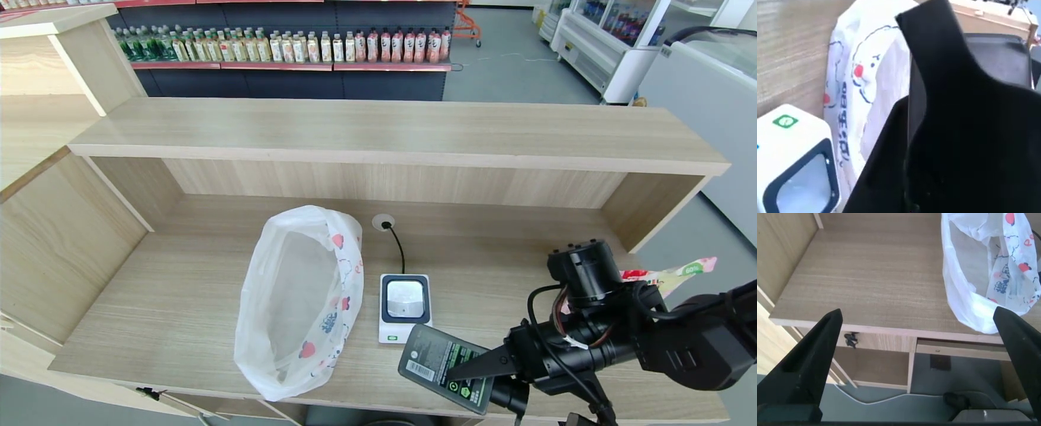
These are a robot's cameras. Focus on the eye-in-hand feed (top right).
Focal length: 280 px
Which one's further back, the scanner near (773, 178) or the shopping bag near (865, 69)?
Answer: The shopping bag is deeper.
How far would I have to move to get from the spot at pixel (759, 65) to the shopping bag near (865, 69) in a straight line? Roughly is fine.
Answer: Estimated: 4 inches.
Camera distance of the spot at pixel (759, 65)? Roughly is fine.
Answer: Approximately 10 inches.
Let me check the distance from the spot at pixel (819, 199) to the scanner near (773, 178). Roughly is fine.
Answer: 3 inches or so.
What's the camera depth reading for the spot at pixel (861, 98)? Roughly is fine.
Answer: 12 inches or so.
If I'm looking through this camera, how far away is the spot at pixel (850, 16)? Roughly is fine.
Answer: It's roughly 13 inches from the lens.
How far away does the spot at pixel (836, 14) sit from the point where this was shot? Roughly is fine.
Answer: 13 inches or so.
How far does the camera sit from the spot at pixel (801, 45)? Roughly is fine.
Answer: The spot at pixel (801, 45) sits about 12 inches away.
